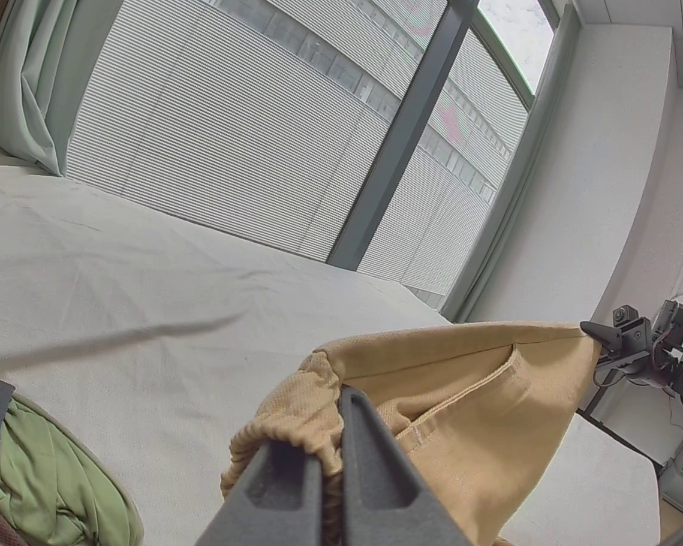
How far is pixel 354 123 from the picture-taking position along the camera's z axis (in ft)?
4.282

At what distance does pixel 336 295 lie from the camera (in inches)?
40.45

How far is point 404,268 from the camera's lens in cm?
180.1

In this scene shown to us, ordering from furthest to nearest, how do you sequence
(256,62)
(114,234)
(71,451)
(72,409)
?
(256,62), (114,234), (72,409), (71,451)

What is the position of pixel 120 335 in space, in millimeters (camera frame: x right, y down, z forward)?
(-294, 93, 360)

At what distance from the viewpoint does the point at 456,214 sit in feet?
6.123

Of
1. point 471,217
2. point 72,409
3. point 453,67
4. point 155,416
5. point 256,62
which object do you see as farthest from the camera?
point 471,217

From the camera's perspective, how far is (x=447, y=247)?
1943 mm

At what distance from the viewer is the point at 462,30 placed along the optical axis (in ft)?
4.179

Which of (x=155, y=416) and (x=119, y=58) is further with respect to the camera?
(x=119, y=58)

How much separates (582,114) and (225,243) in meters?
2.416

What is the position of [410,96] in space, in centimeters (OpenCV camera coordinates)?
(35.6, -86.8, 137.9)

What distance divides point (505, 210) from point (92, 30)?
2280 mm

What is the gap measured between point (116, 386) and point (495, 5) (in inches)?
96.90

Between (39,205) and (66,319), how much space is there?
16.04 inches

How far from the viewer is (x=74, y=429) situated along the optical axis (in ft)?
0.722

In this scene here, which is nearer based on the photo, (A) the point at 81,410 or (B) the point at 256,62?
(A) the point at 81,410

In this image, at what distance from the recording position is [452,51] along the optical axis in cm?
129.2

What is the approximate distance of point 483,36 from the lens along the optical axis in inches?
58.23

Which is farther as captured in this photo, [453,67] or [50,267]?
[453,67]

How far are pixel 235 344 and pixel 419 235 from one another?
1.442 metres

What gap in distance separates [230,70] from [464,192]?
4.933 feet

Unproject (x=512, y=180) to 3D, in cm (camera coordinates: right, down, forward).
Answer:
(116.1, -59.1, 188.6)
